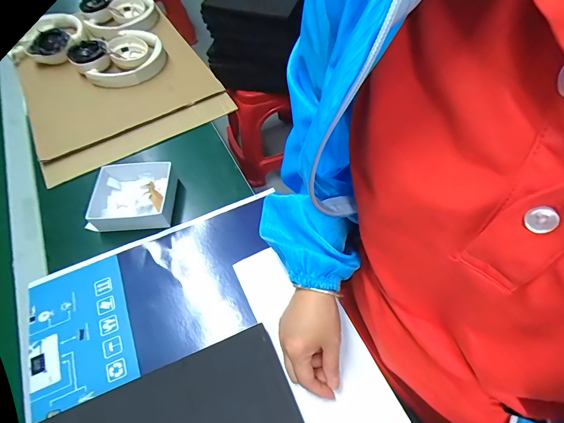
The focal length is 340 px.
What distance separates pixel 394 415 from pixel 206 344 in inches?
8.51

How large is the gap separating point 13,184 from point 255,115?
2.431 feet

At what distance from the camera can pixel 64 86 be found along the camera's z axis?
2.051 ft

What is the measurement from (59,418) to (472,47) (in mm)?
458

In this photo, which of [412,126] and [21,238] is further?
[21,238]

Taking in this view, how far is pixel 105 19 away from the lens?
68.5 centimetres

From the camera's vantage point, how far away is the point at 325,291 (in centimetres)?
33.5

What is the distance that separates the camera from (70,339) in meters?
0.396

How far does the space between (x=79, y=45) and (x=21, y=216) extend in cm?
35.6

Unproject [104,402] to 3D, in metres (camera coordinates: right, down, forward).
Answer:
(-0.182, 0.195, 0.343)

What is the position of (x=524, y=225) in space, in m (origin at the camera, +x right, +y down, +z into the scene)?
(0.106, 0.006, 0.146)

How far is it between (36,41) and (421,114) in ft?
2.523

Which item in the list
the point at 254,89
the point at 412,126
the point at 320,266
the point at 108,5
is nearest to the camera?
the point at 412,126

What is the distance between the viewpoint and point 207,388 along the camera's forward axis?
0.340m

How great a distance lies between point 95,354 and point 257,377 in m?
0.194

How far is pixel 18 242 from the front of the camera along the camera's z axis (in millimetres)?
467

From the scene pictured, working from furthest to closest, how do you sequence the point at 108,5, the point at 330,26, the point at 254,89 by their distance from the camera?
the point at 254,89 → the point at 108,5 → the point at 330,26

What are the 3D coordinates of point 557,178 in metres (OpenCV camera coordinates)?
(0.113, -0.013, 0.138)

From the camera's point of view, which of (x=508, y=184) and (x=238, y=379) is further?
(x=238, y=379)

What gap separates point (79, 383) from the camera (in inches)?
14.59

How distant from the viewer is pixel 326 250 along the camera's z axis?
0.329 metres

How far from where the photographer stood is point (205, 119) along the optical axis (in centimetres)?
58.3
